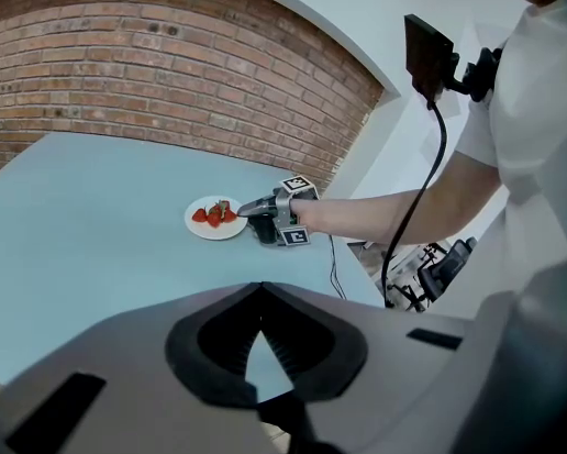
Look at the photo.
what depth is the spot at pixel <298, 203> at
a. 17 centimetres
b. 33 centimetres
b

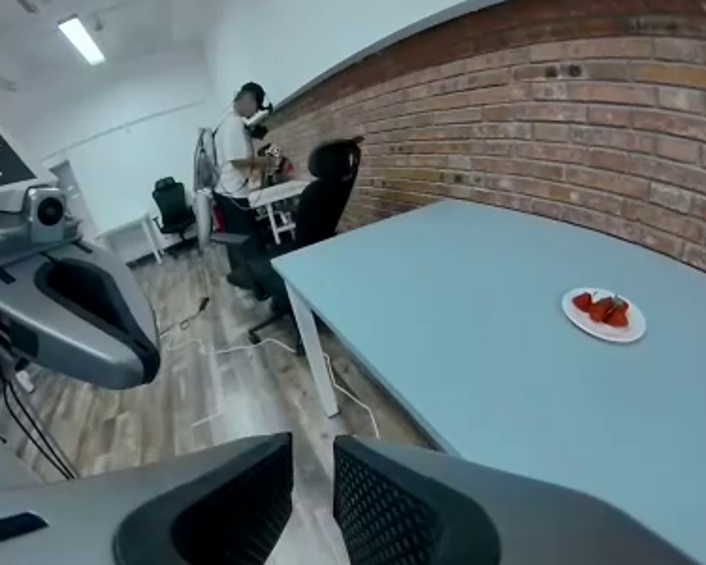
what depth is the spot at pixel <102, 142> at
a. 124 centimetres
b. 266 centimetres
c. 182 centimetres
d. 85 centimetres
b

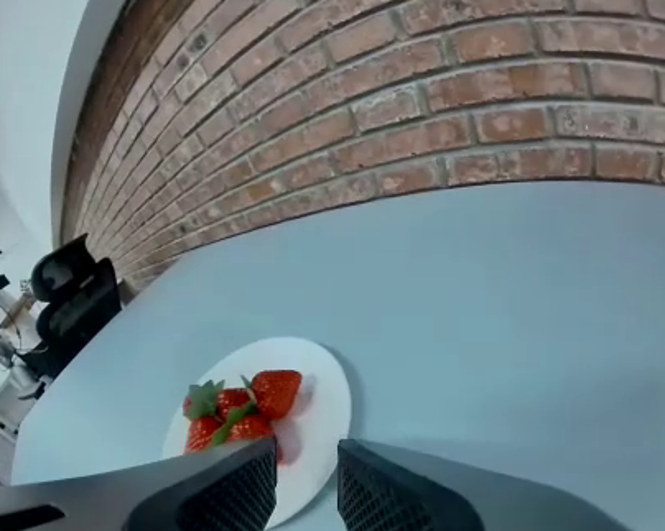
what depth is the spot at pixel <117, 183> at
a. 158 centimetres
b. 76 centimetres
b

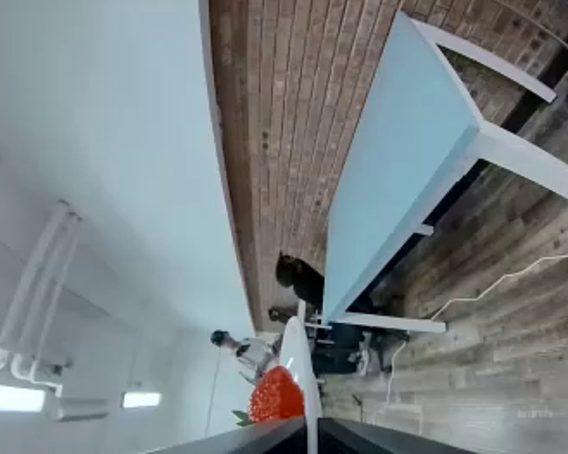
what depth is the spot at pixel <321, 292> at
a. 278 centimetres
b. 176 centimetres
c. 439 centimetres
b

